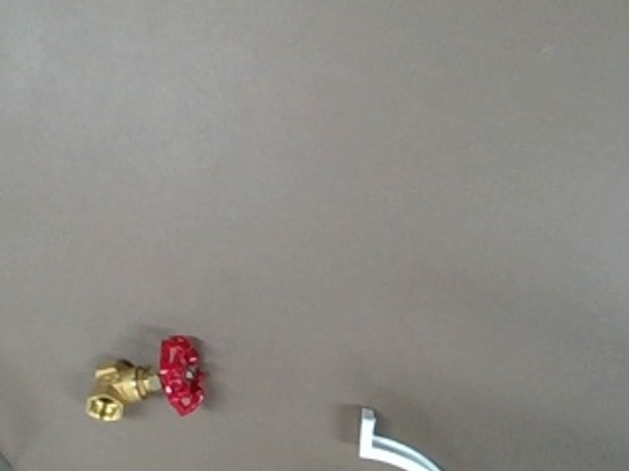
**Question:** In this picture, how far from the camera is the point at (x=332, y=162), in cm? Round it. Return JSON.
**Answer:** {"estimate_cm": 52}

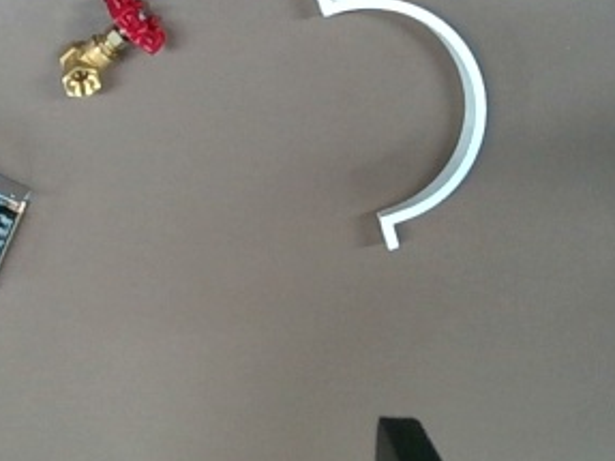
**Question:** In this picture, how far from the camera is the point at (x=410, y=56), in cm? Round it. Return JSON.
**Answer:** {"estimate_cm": 59}

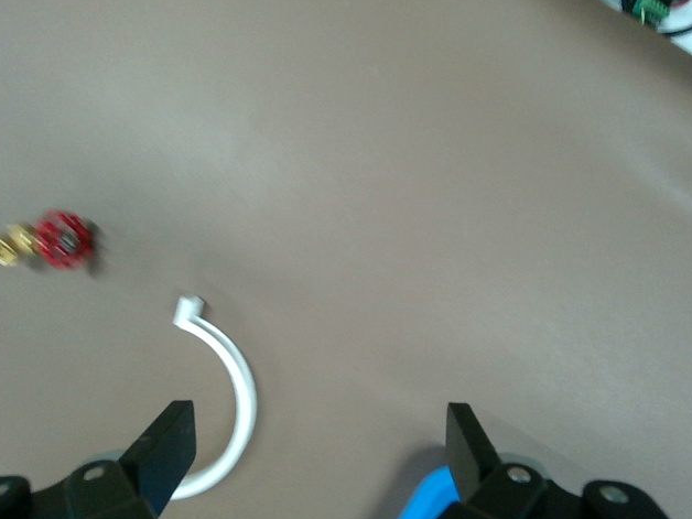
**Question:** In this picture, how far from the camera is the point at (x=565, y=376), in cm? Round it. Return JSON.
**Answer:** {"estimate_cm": 38}

